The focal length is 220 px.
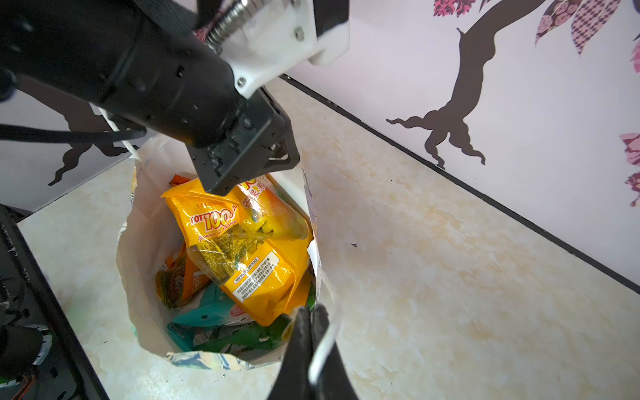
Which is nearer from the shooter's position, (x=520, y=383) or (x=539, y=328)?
(x=520, y=383)

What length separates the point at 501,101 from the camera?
45.0 centimetres

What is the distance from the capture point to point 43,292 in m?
0.38

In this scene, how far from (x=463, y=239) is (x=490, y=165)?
19.1 centimetres

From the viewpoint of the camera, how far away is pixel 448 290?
42.0cm

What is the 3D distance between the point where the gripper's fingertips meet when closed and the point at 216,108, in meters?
0.12

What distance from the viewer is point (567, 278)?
0.44 m

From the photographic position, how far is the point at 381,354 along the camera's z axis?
1.186 feet

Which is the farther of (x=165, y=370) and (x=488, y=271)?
(x=488, y=271)

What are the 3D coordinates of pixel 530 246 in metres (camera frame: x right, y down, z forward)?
(0.465, 0.113, 0.475)

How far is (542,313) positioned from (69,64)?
2.156ft

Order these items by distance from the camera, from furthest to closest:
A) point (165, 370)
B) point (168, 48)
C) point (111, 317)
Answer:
point (111, 317) → point (165, 370) → point (168, 48)

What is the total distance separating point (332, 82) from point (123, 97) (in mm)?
646

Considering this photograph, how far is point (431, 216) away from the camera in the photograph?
502mm

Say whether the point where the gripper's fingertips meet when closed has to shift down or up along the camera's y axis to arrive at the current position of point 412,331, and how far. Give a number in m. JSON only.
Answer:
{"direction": "down", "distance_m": 0.175}

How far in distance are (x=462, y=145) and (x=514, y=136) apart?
0.10 metres

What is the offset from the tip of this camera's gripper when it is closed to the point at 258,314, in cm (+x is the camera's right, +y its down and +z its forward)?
(-4.4, 4.9, 9.7)

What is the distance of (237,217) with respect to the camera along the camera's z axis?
7.93 inches

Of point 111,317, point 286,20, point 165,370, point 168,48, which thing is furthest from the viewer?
point 111,317

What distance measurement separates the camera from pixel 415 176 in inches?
22.02

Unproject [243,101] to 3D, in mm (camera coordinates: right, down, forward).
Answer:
(-43, -53, 143)

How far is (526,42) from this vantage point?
15.02 inches

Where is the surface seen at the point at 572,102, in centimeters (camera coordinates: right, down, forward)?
(45.3, -14.1, 38.8)

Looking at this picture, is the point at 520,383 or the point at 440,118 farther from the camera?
the point at 440,118

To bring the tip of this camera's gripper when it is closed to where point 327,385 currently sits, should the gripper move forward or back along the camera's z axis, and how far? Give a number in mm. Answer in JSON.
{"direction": "back", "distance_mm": 36}

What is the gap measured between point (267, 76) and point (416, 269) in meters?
0.43

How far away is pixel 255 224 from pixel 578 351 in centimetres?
57.6
